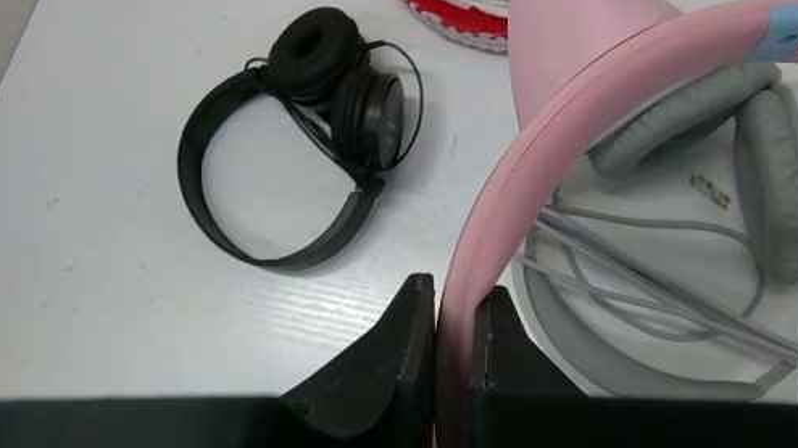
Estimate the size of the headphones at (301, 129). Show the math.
Physical size ~ 16.8 cm
Edges: (225, 252), (360, 36)
Apparent size = sqrt((360 - 225)**2 + (252 - 36)**2) = 255 px
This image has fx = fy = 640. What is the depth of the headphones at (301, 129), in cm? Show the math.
Depth = focal length * physical size / apparent size = 640 * 16.8 / 255 = 42.2 cm
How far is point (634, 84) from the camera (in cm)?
13.2
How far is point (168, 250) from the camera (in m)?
0.443
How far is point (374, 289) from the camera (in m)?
0.422
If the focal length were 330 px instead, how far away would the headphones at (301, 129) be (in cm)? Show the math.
Depth = focal length * physical size / apparent size = 330 * 16.8 / 255 = 21.7 cm
